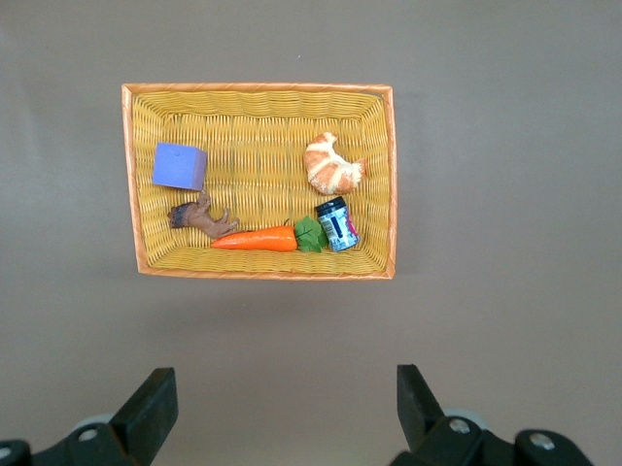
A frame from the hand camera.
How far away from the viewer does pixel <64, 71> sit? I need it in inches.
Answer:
approx. 23.9 inches
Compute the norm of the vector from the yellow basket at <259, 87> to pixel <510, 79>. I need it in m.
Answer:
approx. 0.398 metres
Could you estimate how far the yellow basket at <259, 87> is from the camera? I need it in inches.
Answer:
approx. 21.1 inches
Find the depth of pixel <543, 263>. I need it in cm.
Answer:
approx. 62.4 centimetres
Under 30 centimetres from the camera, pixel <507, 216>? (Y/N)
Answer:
N
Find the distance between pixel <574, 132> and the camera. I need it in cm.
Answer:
approx. 60.0 centimetres
